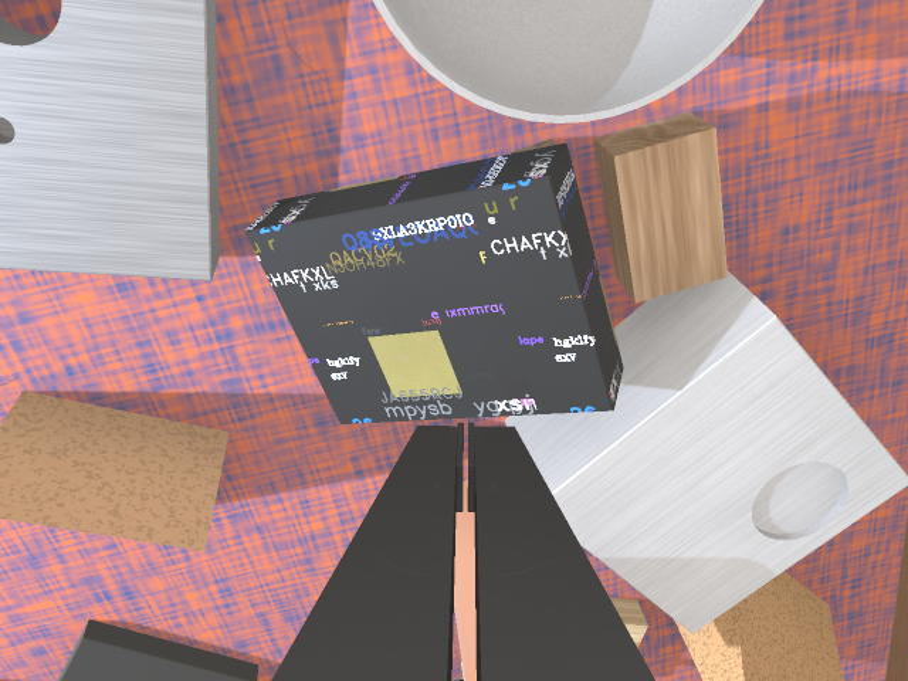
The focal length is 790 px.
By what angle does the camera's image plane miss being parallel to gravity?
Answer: 60°
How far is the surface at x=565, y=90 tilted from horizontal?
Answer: 72°
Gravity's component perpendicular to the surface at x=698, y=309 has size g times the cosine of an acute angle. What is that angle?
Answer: 90°
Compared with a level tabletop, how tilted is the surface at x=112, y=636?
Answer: 90°
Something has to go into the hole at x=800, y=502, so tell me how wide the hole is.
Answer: 34 mm
